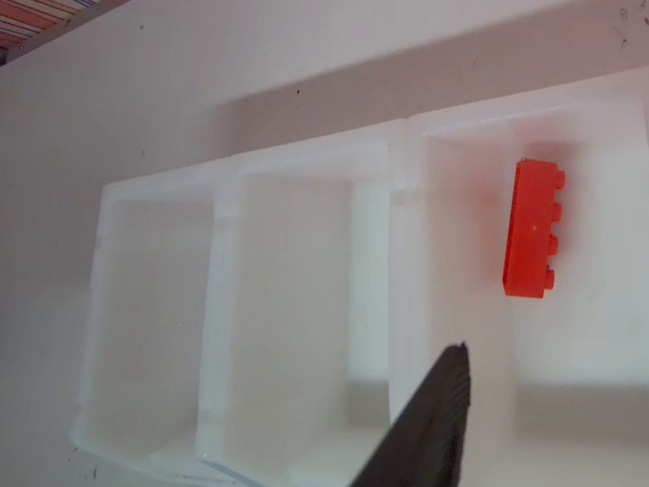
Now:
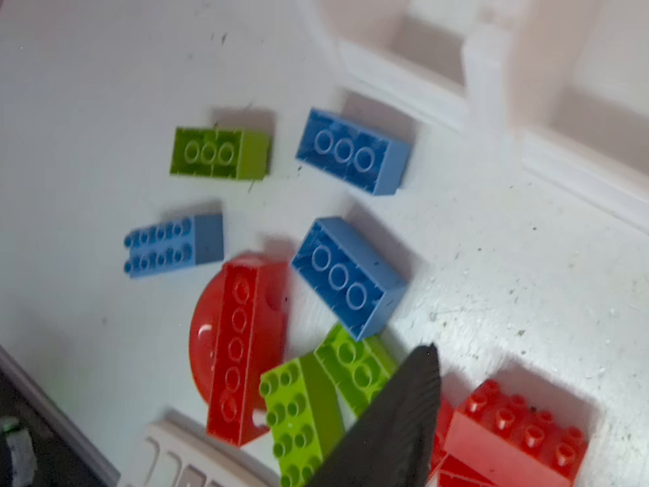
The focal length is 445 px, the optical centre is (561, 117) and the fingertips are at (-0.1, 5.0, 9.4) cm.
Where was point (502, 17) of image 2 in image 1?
[213, 415]
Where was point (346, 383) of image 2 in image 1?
out of view
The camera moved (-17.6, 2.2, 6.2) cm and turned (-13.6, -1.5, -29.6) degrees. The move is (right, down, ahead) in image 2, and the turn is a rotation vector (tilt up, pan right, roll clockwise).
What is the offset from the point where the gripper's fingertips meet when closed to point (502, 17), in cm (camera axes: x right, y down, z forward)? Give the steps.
Same point in image 1: (213, 415)
Lens distortion: small
With the camera's turn undone = (213, 415) rotated by (13.6, 1.5, 29.6) degrees = (188, 101)
Parallax in x = 188 - 502 = -314 px
Pixels from centre = 188 - 561 = -373 px
Depth = (focal length × move right - pixels from centre × move ahead) / parallax = (445 × (-17.6) - (-373) × 6.2) / (-314) = (-7832 - (-2312.6)) / (-314) = -5519.4 / (-314) = 17.6 cm
Right of the camera ≈ -2.3 cm
Down from the camera ≈ -3.7 cm
From the fingertips = (right, down, depth) - fingertips = (-2.3, -3.7, 17.6) - (-0.1, 5.0, 9.4) = (-2.2, -8.7, 8.2) cm
If I closed now, would that point be between the fingertips? no
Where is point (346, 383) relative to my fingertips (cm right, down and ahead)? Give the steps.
Same point in image 1: out of view, so can't triangulate
Estimated depth ≈ 26.1 cm
Right of the camera ≈ -12.6 cm
Down from the camera ≈ 14.6 cm
From the fingertips = (right, down, depth) - fingertips = (-12.6, 14.6, 26.1) - (-0.1, 5.0, 9.4) = (-12.5, 9.6, 16.7) cm
If I closed now, would that point be between the fingertips? no
